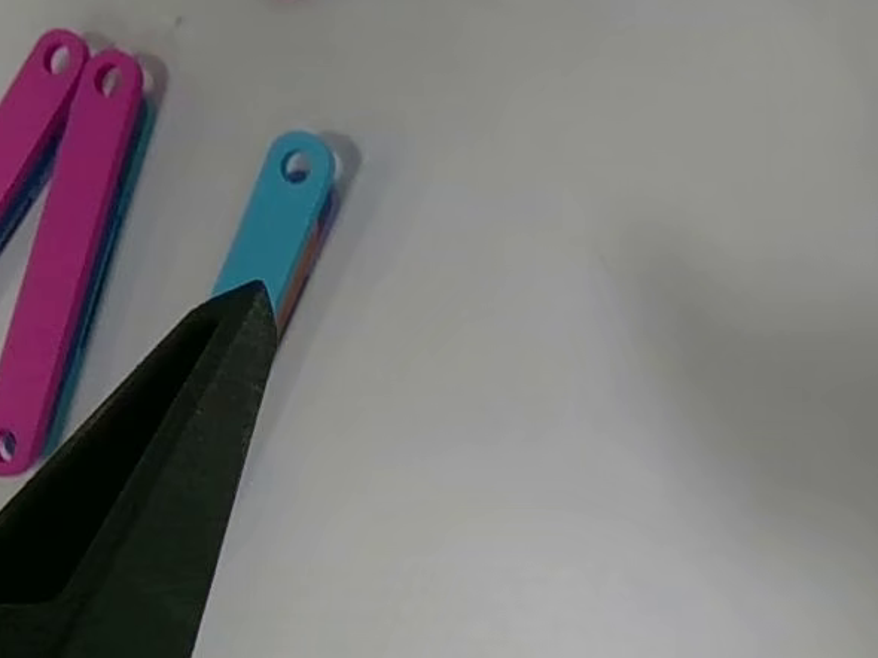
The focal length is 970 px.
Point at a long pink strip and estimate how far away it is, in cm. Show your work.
Location: (90, 163)
Opposite edges: (3, 474), (121, 52)
Apparent span = sqrt((121 - 3)^2 + (474 - 52)^2) = 438 px
Physical span ≈ 12.8 cm
Depth = focal length * physical span / apparent span = 970 * 12.8 / 438 = 28.3 cm
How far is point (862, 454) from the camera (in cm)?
23.6
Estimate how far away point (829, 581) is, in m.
0.234
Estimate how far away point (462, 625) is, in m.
0.254
